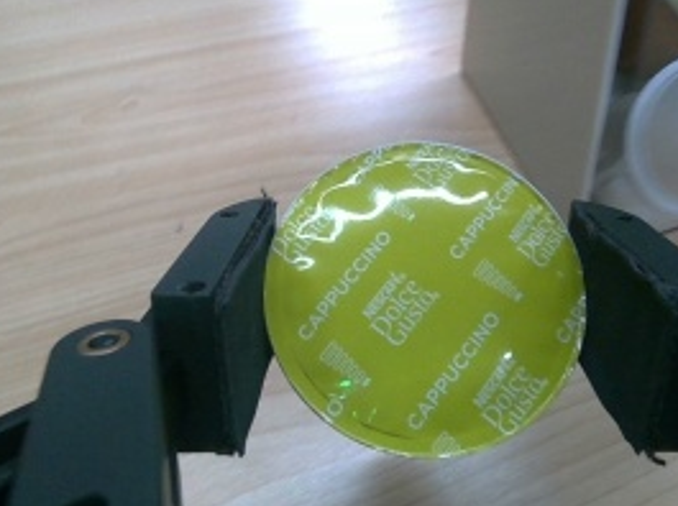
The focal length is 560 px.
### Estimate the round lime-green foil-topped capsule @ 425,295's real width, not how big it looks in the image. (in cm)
4.8 cm

